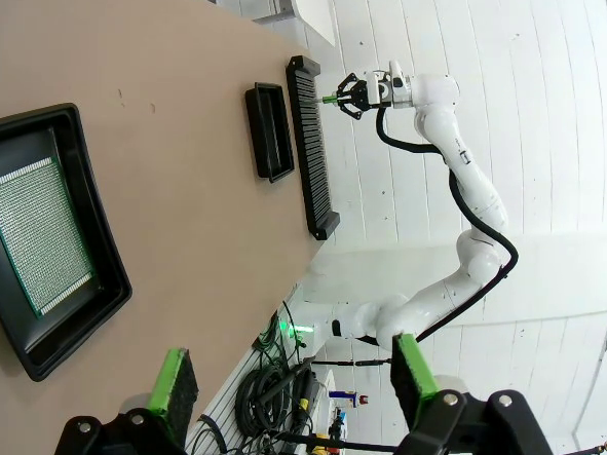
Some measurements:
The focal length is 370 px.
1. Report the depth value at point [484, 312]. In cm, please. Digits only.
199
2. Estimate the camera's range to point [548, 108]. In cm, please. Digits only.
167
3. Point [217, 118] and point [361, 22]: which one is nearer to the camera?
point [217, 118]
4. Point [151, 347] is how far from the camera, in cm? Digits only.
38
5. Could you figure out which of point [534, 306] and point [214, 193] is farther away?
point [534, 306]
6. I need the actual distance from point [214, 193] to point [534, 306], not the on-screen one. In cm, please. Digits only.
209
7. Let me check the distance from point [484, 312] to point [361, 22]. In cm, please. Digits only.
182
